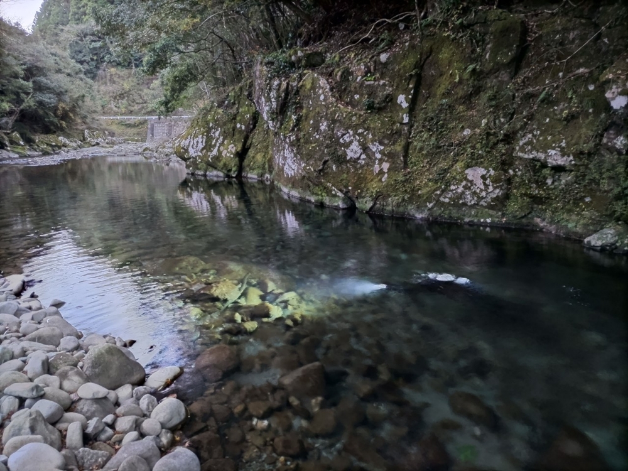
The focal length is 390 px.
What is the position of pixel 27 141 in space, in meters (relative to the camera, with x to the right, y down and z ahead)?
(-22.84, -7.48, 31.30)

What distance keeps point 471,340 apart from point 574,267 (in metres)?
3.34

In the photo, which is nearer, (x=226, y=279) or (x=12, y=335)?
(x=12, y=335)

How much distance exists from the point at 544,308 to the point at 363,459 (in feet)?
12.1

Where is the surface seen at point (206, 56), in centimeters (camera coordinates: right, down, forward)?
(-597, -990, 2177)

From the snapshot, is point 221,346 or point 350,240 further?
point 350,240

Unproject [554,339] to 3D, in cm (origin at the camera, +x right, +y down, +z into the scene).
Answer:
(280, 121, 457)

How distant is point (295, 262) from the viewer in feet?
24.1

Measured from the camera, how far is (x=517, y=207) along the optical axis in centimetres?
888

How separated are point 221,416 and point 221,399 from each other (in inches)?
9.2

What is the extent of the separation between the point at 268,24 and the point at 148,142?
34.4m

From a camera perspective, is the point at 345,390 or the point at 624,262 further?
the point at 624,262

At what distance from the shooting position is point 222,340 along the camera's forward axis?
4.64m

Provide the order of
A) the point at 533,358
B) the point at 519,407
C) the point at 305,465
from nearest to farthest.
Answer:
the point at 305,465 → the point at 519,407 → the point at 533,358

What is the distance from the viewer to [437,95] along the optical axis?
1014 cm

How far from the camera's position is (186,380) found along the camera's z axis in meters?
3.86

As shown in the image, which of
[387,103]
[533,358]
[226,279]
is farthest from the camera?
[387,103]

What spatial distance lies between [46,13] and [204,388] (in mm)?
80739

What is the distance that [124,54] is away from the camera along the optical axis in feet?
55.0

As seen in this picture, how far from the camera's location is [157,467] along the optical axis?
2.67 m

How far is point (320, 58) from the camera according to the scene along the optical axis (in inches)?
524

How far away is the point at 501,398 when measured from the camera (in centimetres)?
361

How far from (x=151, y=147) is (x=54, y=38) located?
65.0 ft
